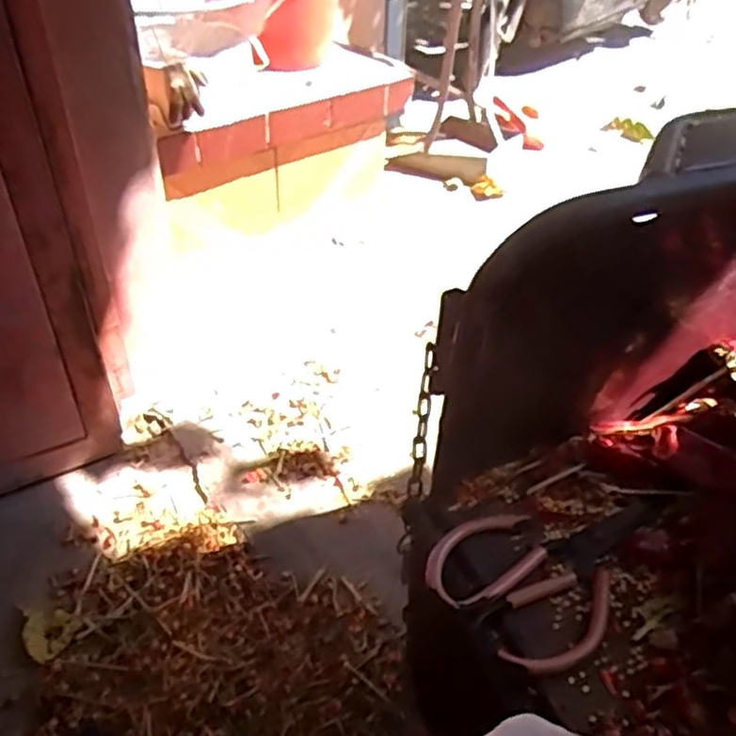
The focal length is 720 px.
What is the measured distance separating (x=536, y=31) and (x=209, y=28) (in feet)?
4.520

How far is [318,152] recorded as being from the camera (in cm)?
156.2

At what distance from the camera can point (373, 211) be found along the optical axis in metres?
1.641

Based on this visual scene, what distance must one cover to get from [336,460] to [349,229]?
667 millimetres

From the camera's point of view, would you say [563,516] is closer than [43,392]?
Yes

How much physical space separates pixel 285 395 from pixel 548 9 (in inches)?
69.42

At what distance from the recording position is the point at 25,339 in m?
0.916

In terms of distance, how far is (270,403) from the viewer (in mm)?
1196

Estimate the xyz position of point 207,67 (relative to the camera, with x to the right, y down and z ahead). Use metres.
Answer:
(-0.281, -0.526, 1.267)

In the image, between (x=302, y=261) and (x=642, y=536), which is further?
(x=302, y=261)

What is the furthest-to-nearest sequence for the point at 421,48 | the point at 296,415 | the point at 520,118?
the point at 421,48 → the point at 520,118 → the point at 296,415

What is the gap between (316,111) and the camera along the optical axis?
149.7cm

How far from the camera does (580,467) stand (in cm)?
53.0

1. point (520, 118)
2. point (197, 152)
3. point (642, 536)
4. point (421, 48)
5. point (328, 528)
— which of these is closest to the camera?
point (642, 536)

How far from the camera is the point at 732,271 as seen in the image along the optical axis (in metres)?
0.500

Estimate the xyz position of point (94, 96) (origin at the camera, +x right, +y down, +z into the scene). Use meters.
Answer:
(-0.387, -0.385, 1.026)

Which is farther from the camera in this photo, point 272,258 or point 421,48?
point 421,48

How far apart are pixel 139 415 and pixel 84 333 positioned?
0.614 feet

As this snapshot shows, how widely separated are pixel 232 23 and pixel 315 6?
20.5 cm

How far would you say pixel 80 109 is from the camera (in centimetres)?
104.9

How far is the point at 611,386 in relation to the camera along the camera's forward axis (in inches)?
22.26

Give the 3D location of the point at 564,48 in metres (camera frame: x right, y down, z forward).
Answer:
(0.685, -1.116, 2.530)

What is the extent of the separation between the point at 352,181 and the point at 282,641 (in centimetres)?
105.6
